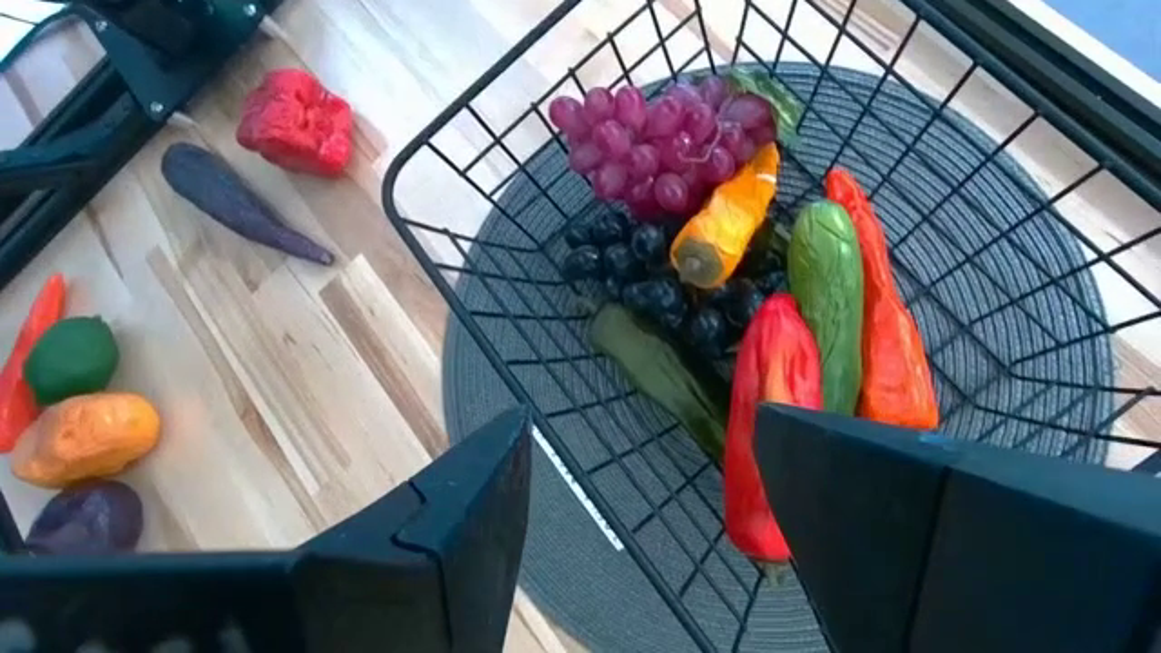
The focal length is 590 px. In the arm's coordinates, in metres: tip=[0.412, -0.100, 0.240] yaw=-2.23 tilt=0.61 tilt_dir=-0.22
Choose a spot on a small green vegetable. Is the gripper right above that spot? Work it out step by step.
Small green vegetable: at (824, 263)
Going straight down, the gripper lands at: (719, 435)
Offset right in the image ≈ 0.052 m
Offset up in the image ≈ 0.081 m
Image right, in the arm's axes = (cos(yaw), sin(yaw)) = (cos(-2.23), sin(-2.23)) = (-0.612, -0.790)
Image up, in the arm's axes = (-sin(yaw), cos(yaw)) = (0.790, -0.612)
Move = offset right · image right + offset up · image up = 0.052 · (-0.612, -0.790) + 0.081 · (0.790, -0.612) = (0.032, -0.091) m
New position = tip + move = (0.412, -0.100) + (0.032, -0.091) = (0.444, -0.191) m
Length of the move = √(0.032² + (-0.091)²) = 0.096 m
Lined up (within 0.02 m)? 0.096 ≥ 0.02, so no
